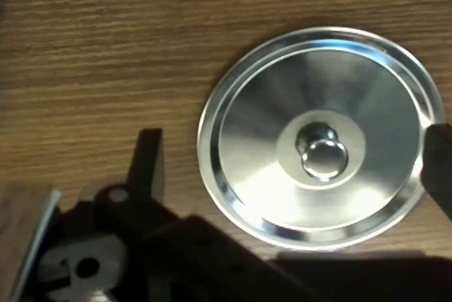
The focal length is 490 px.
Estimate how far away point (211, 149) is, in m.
0.20
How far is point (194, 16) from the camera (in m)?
0.18
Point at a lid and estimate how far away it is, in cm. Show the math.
Pixel: (324, 105)
Endpoints: (285, 246), (348, 28)
Span in the image = sqrt((348 - 285)**2 + (246 - 28)**2) = 227 px
Physical span ~ 9.7 cm
Distance from the camera = focal length * physical span / span in the image = 490 * 9.7 / 227 = 20.9 cm
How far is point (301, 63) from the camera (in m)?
0.19
